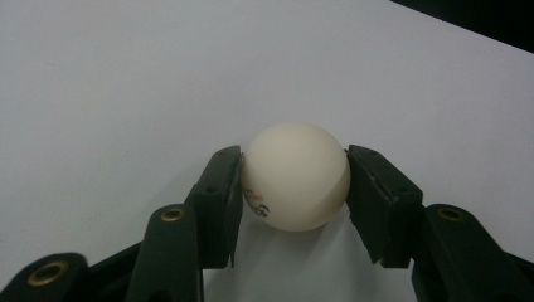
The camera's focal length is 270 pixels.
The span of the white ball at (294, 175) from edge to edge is 3cm.
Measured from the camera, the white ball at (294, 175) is 7cm away.
